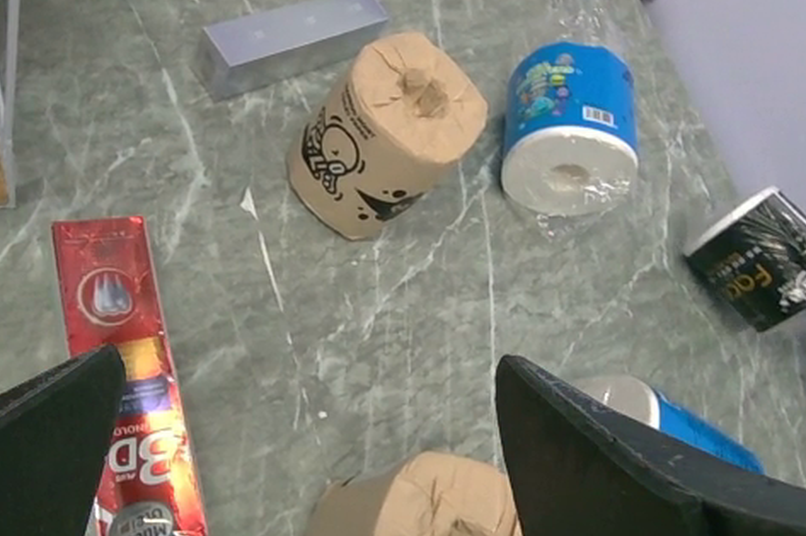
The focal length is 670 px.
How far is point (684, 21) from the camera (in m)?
0.845
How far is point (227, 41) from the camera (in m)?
0.485
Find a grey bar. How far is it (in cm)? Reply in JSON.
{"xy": [293, 38], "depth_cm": 51.2}
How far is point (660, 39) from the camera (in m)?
0.825
